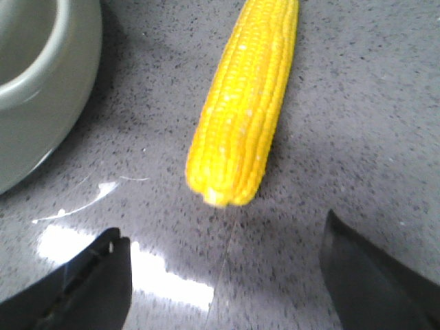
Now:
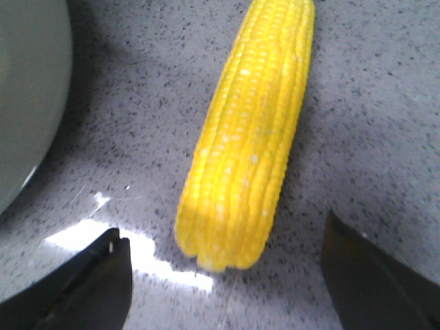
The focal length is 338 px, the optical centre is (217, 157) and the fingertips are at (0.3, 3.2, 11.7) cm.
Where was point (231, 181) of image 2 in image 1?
[231, 129]
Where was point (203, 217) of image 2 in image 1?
[209, 158]
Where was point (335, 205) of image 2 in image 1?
[317, 164]
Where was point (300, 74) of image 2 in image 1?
[286, 51]
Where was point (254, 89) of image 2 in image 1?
[250, 59]
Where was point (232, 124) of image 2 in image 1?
[231, 86]
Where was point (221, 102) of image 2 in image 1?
[223, 71]
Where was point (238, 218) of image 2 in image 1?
[237, 158]
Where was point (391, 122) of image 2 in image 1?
[364, 96]
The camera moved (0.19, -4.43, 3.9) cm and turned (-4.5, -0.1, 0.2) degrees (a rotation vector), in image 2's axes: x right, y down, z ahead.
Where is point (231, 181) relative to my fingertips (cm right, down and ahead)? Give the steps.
Same point in image 1: (231, 129)
Lens distortion: small
Corrected for the turn = (231, 129) rotated by (4.5, 0.1, -0.2) degrees = (232, 102)
Shift in y = 102 − 181 = -79 px
Pixels from centre = 102 − 157 = -55 px
Depth = (focal length × move down − pixels from centre × move ahead) ÷ shift = (338 × (-4.43) − (-55) × 3.9) ÷ (-79) = (-1497.34 − (-214.5)) ÷ (-79) = -1282.84 ÷ (-79) = 16.2 cm
Right of the camera = (x − centre x) × depth ÷ focal length = (231 − 217) × 16.2 ÷ 338 = 0.7 cm
Down from the camera = (y − centre y) × depth ÷ focal length = (181 − 157) × 16.2 ÷ 338 = 1.2 cm
From the fingertips = (right, down, depth) − fingertips = (0.7, 1.2, 16.2) − (0.3, 3.2, 11.7) = (0.4, -2.0, 4.5) cm
Is that point where the fingertips would close? no
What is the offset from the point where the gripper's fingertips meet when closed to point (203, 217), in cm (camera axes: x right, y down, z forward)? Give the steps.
Same point in image 1: (209, 158)
Lens distortion: small
Corrected for the turn = (209, 158) rotated by (4.5, 0.1, -0.2) degrees = (210, 131)
Shift in y = 131 − 217 = -86 px
Pixels from centre = 131 − 157 = -26 px
Depth = (focal length × move down − pixels from centre × move ahead) ÷ shift = (338 × (-4.43) − (-26) × 3.9) ÷ (-86) = (-1497.34 − (-101.4)) ÷ (-86) = -1395.94 ÷ (-86) = 16.2 cm
Right of the camera = (x − centre x) × depth ÷ focal length = (203 − 217) × 16.2 ÷ 338 = -0.7 cm
Down from the camera = (y − centre y) × depth ÷ focal length = (217 − 157) × 16.2 ÷ 338 = 2.9 cm
From the fingertips = (right, down, depth) − fingertips = (-0.7, 2.9, 16.2) − (0.3, 3.2, 11.7) = (-1.0, -0.3, 4.5) cm
Is that point where the fingertips would close? no
